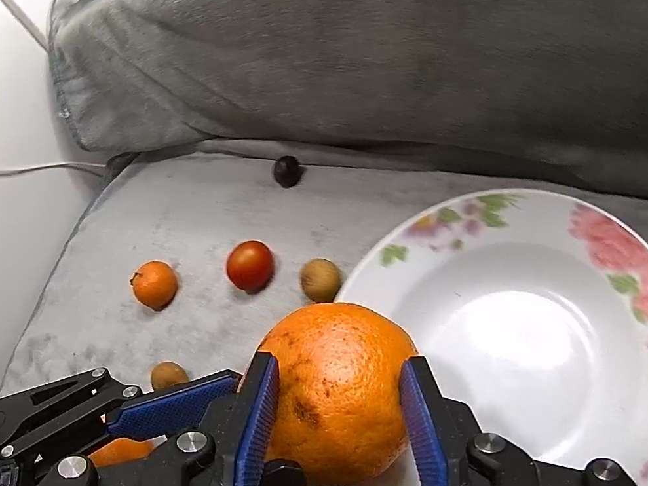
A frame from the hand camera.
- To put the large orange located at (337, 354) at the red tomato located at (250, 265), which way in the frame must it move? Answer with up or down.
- up
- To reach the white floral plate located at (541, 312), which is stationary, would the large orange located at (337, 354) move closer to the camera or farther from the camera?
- farther
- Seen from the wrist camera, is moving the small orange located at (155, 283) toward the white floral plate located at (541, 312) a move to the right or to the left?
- right
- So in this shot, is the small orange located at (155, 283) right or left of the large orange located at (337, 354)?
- left
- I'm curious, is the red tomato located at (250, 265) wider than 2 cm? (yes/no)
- yes
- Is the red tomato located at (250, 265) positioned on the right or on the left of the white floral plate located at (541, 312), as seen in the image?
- left
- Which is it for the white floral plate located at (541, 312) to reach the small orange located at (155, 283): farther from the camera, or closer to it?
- farther
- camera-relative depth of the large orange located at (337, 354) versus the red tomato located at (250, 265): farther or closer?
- closer
